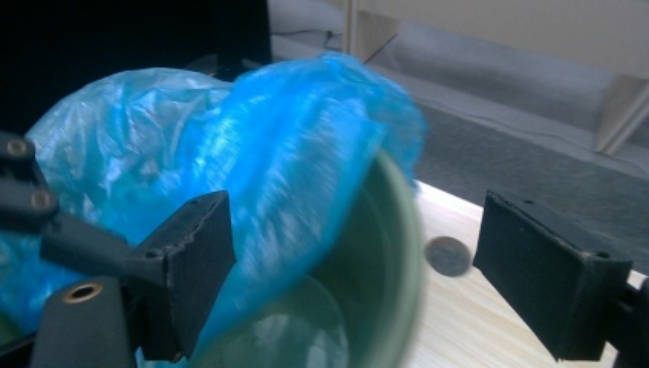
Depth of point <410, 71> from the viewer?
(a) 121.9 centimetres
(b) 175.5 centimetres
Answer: b
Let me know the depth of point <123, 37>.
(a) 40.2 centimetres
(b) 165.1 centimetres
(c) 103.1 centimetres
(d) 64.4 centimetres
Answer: c
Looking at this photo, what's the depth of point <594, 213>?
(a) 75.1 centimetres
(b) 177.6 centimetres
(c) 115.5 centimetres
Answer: c
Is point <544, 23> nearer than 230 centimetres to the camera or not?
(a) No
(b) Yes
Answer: b
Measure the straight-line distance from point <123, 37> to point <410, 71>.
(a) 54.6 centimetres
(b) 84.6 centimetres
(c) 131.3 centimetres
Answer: c
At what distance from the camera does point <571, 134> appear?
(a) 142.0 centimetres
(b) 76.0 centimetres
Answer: a
